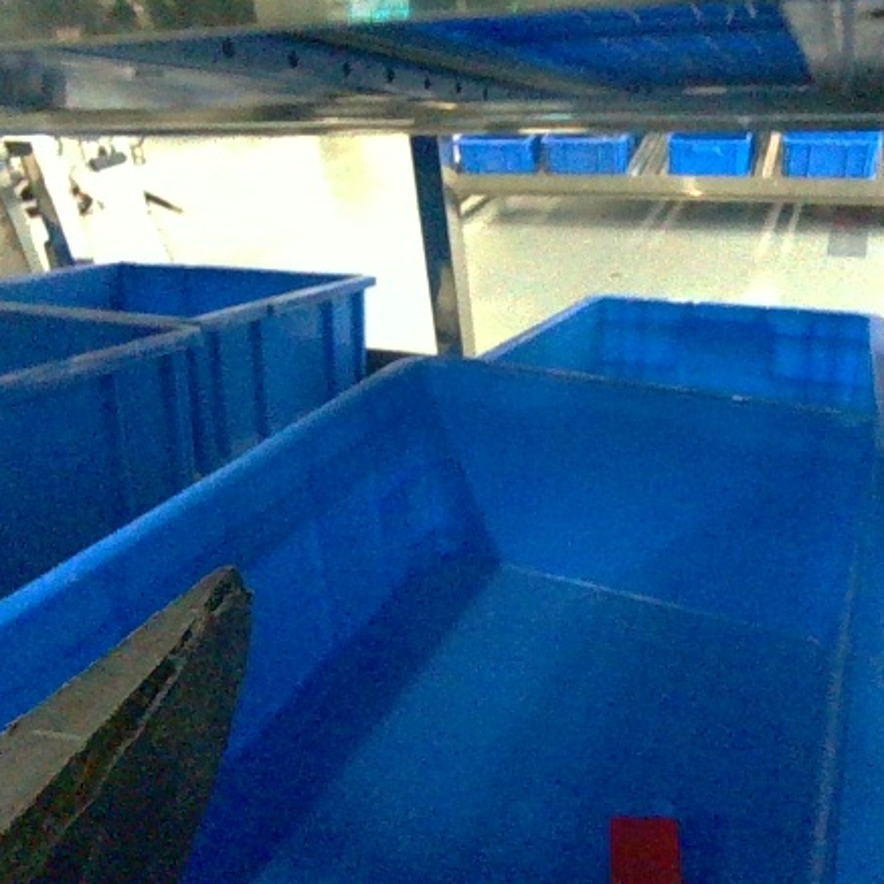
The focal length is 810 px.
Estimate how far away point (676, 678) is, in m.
0.51
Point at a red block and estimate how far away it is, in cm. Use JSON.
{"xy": [644, 842], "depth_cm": 36.7}
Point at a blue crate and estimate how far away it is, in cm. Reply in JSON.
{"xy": [589, 601], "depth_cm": 57.7}
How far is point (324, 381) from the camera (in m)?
1.04
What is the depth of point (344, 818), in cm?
42.3
